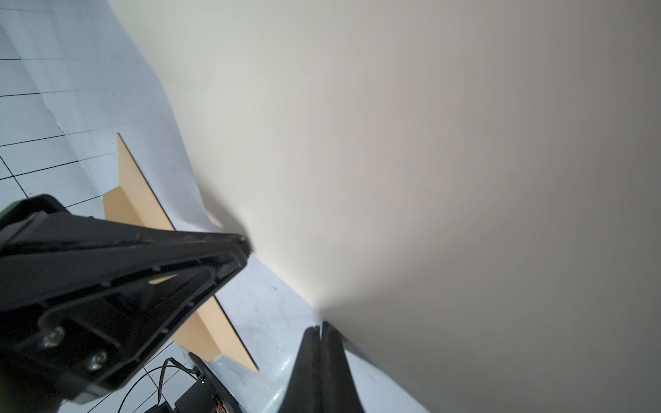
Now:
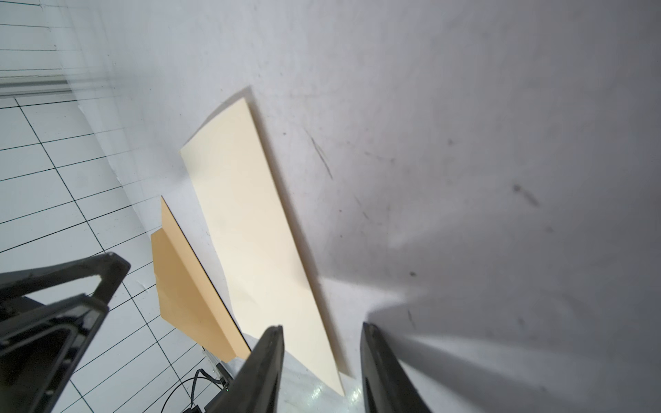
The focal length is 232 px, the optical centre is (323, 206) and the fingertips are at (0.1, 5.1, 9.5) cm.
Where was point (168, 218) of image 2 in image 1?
[129, 168]
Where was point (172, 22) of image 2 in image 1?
out of view
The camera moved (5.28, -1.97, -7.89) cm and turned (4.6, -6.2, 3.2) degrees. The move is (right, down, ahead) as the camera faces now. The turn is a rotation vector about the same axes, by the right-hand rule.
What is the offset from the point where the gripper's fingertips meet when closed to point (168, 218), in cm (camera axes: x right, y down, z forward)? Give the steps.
In image 1: (129, 168)
Lens distortion: small, but non-square pixels can throw off triangulation
Depth ≈ 27.6 cm
Right of the camera = (x − centre x) × depth / focal length = (168 − 323) × 27.6 / 232 = -18.4 cm
Down from the camera = (y − centre y) × depth / focal length = (218 − 206) × 27.6 / 232 = 1.4 cm
From the fingertips = (right, down, depth) − fingertips = (-18.4, 1.4, 27.6) − (0.1, 5.1, 9.5) = (-18.5, -3.7, 18.1) cm
Is that point where the fingertips would close? no
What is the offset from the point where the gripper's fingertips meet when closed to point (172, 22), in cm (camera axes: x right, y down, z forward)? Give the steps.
In image 1: out of view, so can't triangulate
Depth ≈ 10.7 cm
Right of the camera ≈ -7.0 cm
Down from the camera ≈ -7.9 cm
From the fingertips = (right, down, depth) − fingertips = (-7.0, -7.9, 10.7) − (0.1, 5.1, 9.5) = (-7.1, -13.0, 1.2) cm
Is that point where the fingertips would close? no
